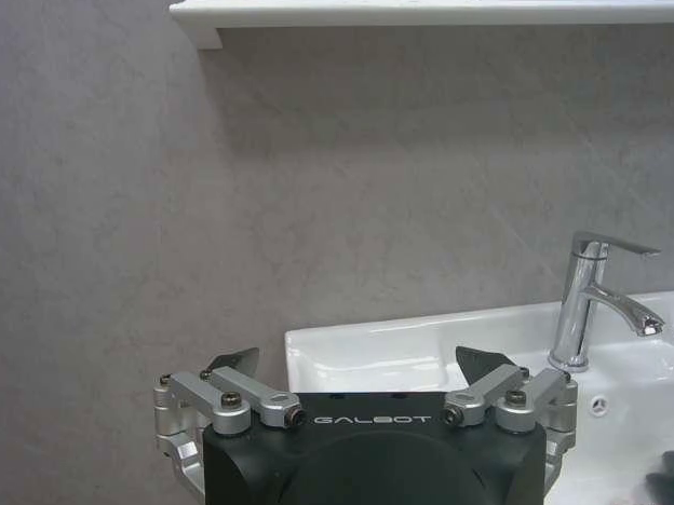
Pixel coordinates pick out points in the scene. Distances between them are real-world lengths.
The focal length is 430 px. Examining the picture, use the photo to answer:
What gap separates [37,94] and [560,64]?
0.65 m

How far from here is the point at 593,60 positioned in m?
0.56

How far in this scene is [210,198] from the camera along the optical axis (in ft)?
1.79

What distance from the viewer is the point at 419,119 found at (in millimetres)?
547

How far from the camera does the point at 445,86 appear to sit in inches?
21.29

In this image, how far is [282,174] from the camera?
54.6cm

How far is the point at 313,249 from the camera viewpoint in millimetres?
575

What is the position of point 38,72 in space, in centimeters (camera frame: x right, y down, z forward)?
(-34.4, -20.7, 48.9)

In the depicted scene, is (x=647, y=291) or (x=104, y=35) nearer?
(x=104, y=35)

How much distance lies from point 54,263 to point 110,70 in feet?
0.83

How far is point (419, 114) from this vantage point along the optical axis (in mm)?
545

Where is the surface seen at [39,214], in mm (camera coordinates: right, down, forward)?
(-369, -48, 525)

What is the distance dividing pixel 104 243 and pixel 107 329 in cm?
12.1

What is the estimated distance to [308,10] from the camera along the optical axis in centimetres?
39.4

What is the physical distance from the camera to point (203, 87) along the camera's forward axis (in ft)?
1.68

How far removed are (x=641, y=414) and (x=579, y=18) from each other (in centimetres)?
50.0

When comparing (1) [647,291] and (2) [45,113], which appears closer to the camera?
(2) [45,113]

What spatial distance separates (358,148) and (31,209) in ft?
1.35

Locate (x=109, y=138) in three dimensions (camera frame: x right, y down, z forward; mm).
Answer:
(-275, -138, 514)

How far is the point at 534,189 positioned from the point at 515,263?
0.11 m
